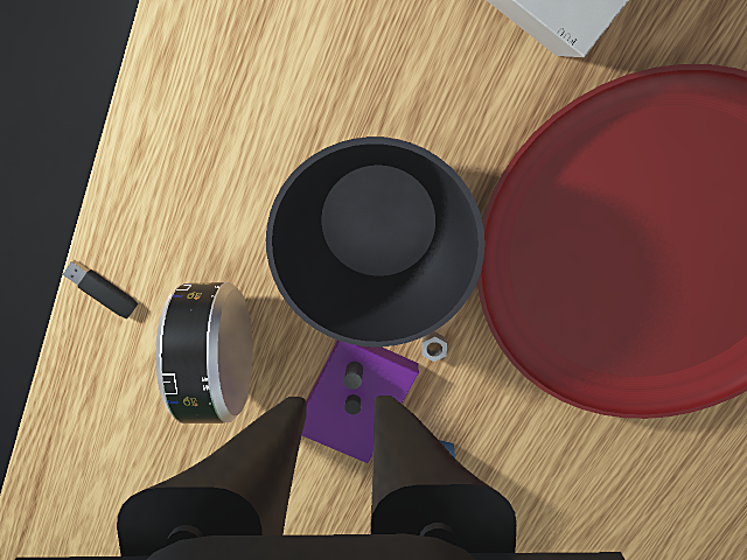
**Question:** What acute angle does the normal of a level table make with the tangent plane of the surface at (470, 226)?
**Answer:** Approx. 12 deg.

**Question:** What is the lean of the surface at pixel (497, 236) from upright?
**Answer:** Approx. 60 deg.

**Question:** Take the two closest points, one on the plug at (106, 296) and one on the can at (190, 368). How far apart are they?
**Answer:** Approx. 4.0 cm.

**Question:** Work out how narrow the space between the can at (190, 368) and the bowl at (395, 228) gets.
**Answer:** Approx. 3.5 cm.

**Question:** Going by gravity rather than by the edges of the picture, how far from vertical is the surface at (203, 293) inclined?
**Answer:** Approx. 10 deg.

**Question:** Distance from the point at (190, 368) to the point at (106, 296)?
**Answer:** Approx. 11.0 cm.

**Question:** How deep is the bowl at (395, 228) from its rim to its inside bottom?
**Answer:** Approx. 5.4 cm.

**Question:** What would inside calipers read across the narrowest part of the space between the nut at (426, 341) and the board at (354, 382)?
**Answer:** Approx. 1.0 cm.

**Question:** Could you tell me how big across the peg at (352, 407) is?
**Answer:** Approx. 1.1 cm.

